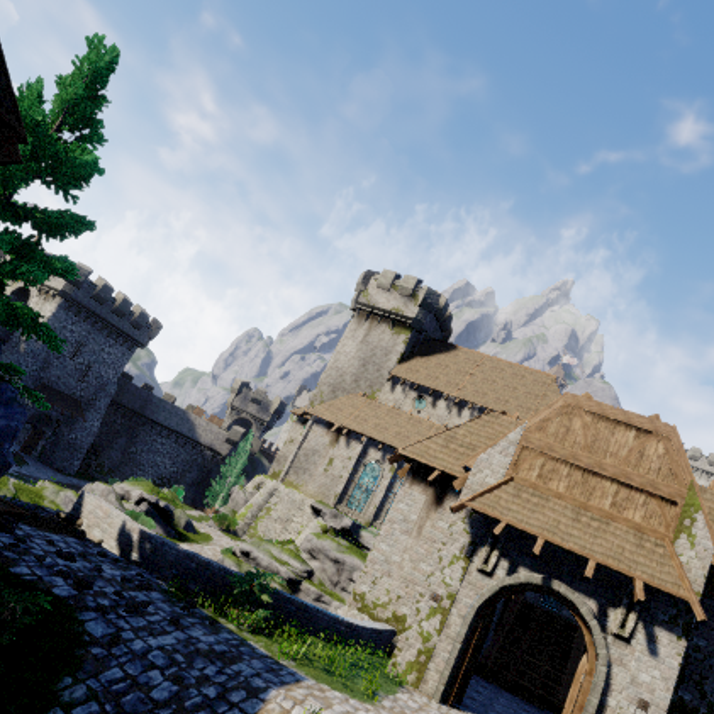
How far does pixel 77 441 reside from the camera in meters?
54.7

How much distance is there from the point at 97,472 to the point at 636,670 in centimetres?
5859

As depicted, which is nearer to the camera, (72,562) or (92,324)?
(72,562)

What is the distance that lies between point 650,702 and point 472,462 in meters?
7.15

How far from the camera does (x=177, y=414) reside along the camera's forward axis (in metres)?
63.2

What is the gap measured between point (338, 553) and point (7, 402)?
16369mm

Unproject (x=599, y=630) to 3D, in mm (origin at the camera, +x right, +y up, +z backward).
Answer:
(5960, -6725, -12500)

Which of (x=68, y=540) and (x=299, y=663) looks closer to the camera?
(x=299, y=663)

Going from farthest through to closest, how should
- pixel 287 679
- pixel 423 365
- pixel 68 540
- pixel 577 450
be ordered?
pixel 423 365
pixel 577 450
pixel 68 540
pixel 287 679

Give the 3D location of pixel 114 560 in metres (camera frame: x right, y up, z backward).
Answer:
(-5.45, -4.68, -12.51)

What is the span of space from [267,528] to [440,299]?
79.1ft

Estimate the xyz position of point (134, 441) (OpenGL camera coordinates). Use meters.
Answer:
(-24.58, -9.81, -62.36)

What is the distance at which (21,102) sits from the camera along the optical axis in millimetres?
11882

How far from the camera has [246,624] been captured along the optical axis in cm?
1222

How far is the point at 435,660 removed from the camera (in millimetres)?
13659

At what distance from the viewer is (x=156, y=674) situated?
8827 millimetres

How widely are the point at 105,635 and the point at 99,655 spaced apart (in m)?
0.52

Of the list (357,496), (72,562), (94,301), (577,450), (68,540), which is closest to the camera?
(72,562)

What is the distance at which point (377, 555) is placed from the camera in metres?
18.3

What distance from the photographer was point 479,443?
19.3m

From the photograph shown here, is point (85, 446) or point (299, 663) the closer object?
point (299, 663)

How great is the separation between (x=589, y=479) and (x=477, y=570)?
3982 mm

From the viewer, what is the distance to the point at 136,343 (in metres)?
58.2
